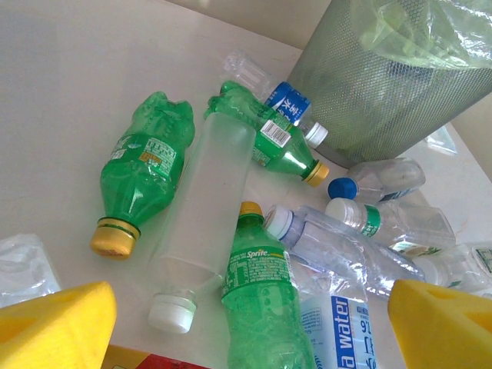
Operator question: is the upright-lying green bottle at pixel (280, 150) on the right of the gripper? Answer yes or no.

Yes.

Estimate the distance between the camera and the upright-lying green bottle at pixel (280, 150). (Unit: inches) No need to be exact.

13 inches.

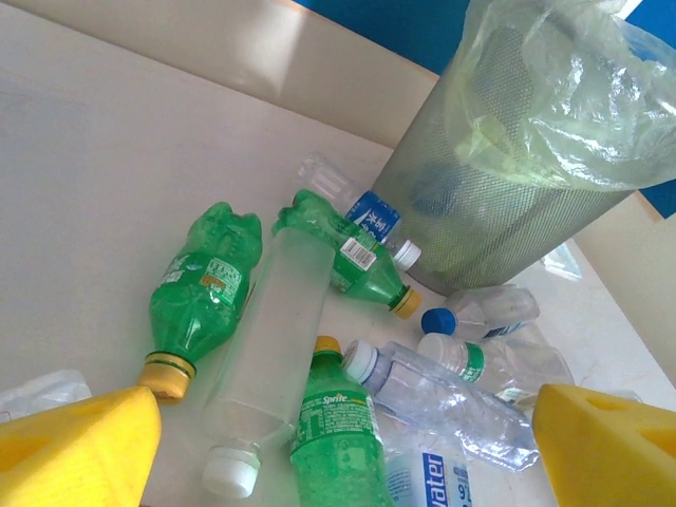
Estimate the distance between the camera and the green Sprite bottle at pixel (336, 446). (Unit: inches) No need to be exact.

10 inches.

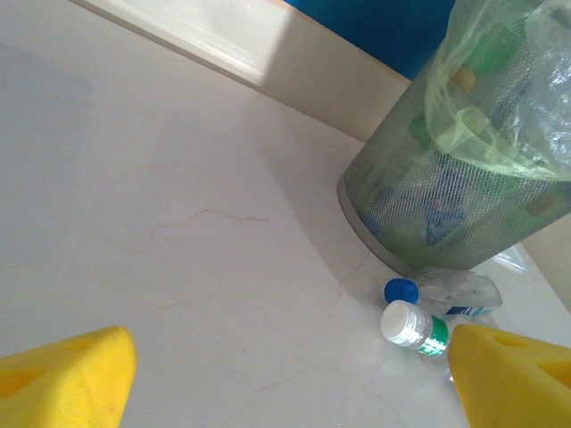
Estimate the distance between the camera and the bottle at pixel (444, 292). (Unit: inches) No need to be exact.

14 inches.

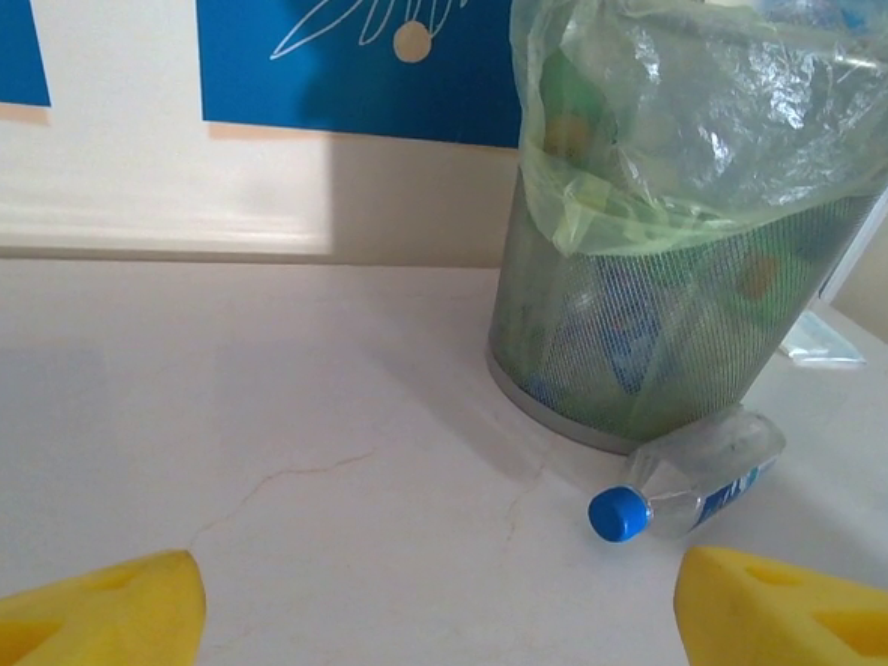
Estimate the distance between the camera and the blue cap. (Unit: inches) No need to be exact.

13 inches.

